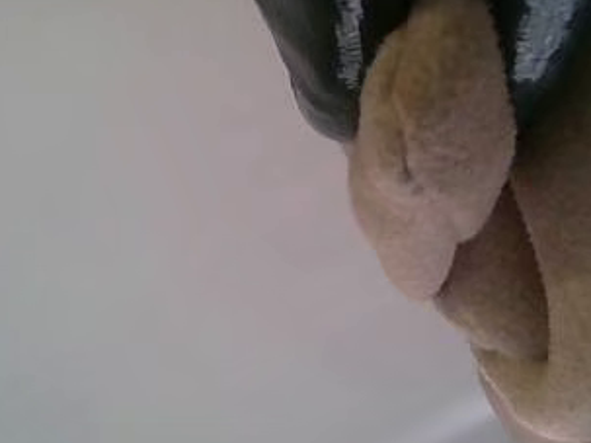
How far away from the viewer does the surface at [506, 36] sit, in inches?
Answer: 2.5in.
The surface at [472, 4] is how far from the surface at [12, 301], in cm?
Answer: 85.6cm.
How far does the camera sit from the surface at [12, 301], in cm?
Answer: 85.4cm.
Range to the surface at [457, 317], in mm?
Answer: 105mm.
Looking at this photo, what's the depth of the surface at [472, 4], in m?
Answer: 0.063m.
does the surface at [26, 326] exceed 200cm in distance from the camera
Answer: No.
